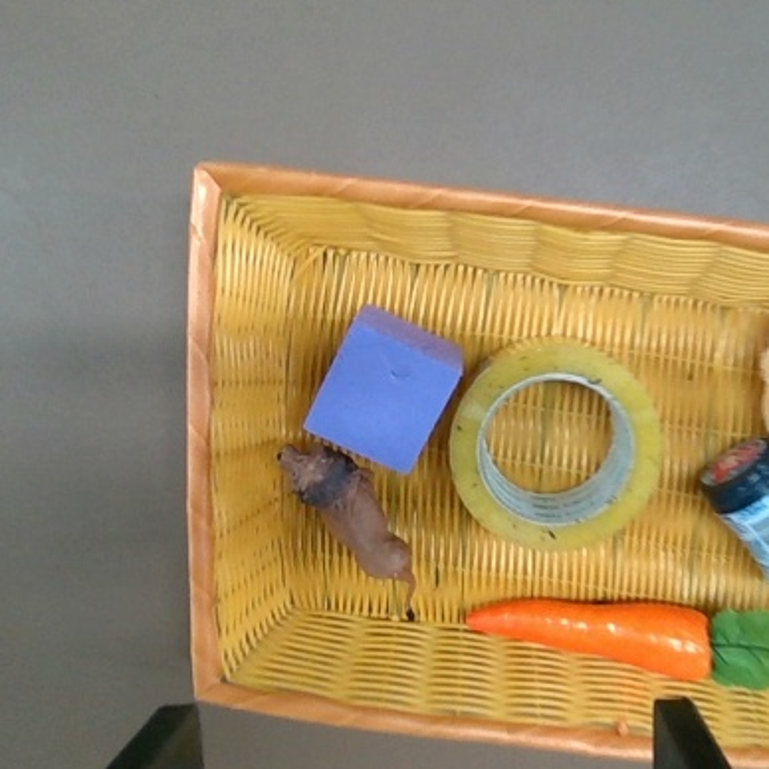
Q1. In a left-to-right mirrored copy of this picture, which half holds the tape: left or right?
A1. left

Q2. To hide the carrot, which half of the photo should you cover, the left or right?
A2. right

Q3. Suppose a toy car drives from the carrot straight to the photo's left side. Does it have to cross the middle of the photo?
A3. yes

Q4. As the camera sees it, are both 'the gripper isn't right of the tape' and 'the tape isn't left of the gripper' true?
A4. yes

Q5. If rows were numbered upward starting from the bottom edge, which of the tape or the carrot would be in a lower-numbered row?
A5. the carrot

